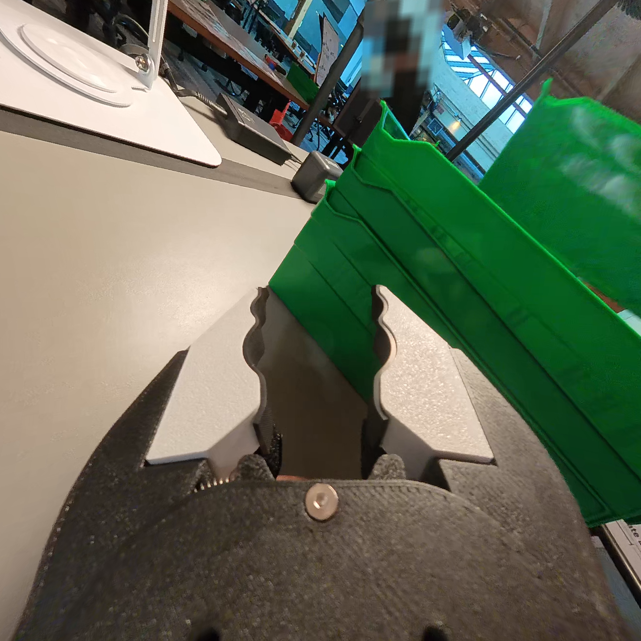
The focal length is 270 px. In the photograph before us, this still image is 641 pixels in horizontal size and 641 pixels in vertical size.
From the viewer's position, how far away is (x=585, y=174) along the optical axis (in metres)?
0.234

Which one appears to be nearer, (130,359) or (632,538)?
(130,359)

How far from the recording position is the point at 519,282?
0.506ft

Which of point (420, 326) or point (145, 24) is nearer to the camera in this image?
point (420, 326)

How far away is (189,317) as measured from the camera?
6.73 inches

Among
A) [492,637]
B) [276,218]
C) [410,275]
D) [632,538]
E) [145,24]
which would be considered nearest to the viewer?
[492,637]

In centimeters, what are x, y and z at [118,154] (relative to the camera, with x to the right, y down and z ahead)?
(-16.0, -13.2, 21.4)

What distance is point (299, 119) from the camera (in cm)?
461.6

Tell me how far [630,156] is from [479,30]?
6.784 m

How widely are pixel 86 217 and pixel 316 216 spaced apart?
0.476 feet

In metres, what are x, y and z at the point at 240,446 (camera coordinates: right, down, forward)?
(-0.020, 0.032, 0.068)

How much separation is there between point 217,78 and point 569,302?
457.1 cm

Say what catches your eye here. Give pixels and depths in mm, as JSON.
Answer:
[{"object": "grey table", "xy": [104, 260], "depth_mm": 156}, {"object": "round disc", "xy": [86, 86], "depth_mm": 221}, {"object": "grey box", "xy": [315, 173], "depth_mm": 406}]

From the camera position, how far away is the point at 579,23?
1028 millimetres

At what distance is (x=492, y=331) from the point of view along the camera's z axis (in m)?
0.169

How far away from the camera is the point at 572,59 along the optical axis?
13.039ft

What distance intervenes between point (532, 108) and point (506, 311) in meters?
0.221

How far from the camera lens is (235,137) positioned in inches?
14.69
